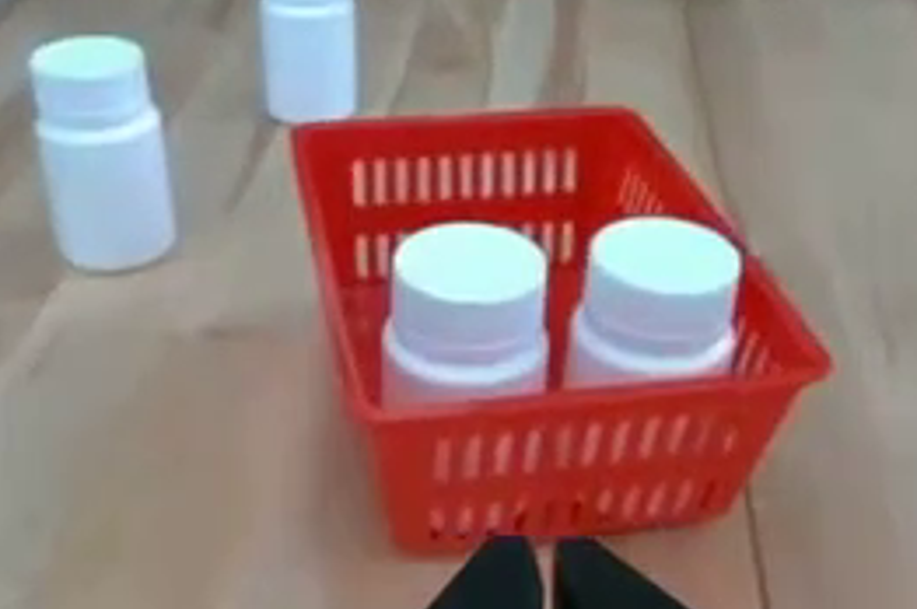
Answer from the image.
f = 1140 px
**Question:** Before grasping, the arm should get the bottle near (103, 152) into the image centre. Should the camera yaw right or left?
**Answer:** left

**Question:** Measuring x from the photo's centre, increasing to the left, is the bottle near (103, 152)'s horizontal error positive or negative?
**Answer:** positive

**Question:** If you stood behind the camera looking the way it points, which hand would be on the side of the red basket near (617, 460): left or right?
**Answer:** right

